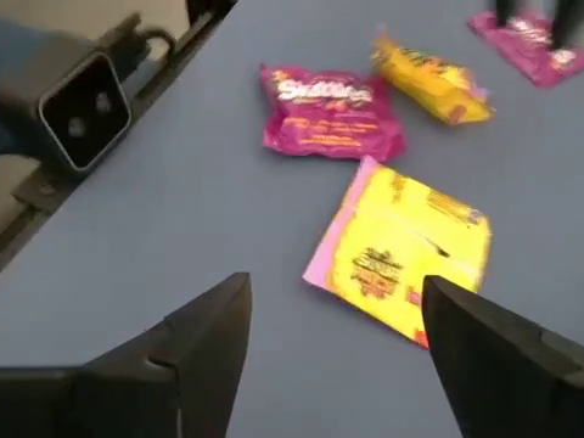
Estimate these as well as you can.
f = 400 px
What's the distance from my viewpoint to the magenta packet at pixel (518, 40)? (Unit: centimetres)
29.8 cm
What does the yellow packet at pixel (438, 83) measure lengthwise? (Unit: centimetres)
7.9 cm
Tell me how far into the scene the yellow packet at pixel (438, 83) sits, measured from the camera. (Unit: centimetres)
22.0 cm
